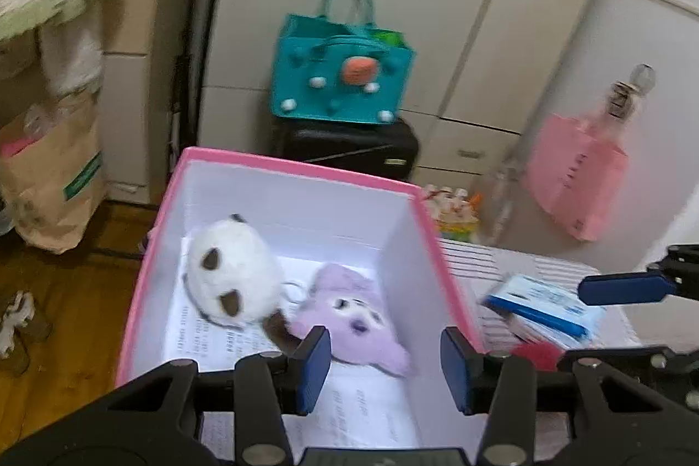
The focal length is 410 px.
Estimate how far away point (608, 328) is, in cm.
49.4
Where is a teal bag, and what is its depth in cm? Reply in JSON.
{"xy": [332, 70], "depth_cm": 82.5}
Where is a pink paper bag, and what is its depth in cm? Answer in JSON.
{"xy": [576, 164], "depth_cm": 104.1}
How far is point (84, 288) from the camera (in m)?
0.940
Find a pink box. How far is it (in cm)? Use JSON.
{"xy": [314, 215], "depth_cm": 36.5}
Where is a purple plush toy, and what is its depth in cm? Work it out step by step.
Location: (344, 301)
Edge pixels: (309, 295), (398, 342)
Apparent size = √((398 − 309)² + (342 − 295)²) = 101 px
Physical size ≈ 8.4 cm
Depth = focal length × physical size / apparent size = 410 × 8.4 / 101 = 34.1 cm
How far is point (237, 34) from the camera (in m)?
0.870
